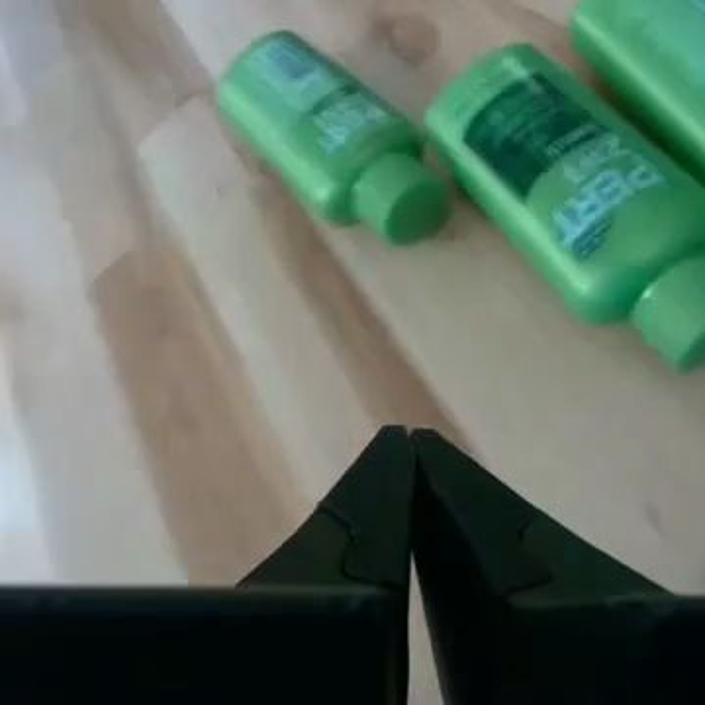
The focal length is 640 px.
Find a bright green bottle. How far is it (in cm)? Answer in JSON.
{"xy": [333, 138], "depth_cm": 18.2}
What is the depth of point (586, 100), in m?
0.15
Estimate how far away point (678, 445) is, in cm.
13.7
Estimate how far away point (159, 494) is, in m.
0.19
